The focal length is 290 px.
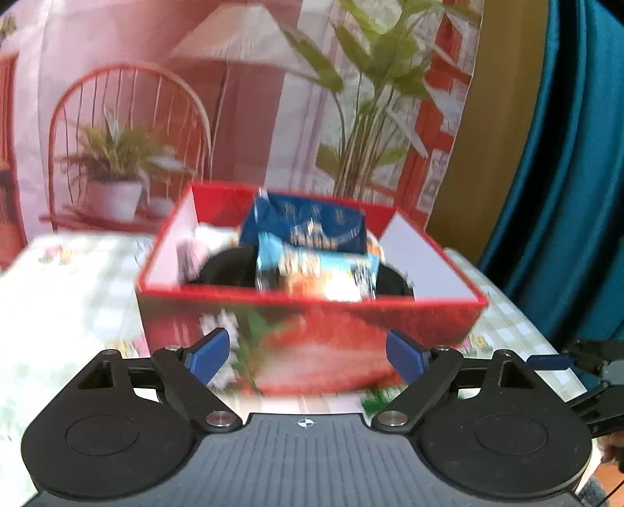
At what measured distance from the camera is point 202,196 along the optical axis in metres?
0.362

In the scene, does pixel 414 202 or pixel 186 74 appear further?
pixel 414 202

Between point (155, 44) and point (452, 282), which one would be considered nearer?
point (452, 282)

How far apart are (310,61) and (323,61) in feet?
0.078

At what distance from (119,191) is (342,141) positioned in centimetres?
47.2

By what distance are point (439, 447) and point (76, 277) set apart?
1.495 feet

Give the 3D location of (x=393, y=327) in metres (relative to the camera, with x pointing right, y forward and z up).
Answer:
(0.070, 0.225, -0.049)

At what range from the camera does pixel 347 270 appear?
26.7cm

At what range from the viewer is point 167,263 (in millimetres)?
236

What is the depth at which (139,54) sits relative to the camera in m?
0.372

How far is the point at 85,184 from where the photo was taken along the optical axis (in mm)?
489

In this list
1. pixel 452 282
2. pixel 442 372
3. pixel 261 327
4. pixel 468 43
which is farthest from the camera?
pixel 468 43

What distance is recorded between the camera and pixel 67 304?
0.282m

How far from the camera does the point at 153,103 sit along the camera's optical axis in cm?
43.5

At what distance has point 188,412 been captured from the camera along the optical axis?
61mm

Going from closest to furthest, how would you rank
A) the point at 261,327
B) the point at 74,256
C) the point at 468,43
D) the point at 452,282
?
the point at 261,327
the point at 452,282
the point at 74,256
the point at 468,43

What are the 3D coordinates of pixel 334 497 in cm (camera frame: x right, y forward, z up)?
(0.5, 3.7, -3.8)

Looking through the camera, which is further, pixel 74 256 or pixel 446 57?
pixel 446 57

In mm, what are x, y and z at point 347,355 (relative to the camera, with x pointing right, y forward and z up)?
(35, 234, -74)

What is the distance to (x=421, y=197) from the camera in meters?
0.618

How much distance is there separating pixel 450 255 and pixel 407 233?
33.0 cm

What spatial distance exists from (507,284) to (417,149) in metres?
0.484

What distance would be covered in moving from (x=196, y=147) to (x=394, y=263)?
0.416 metres
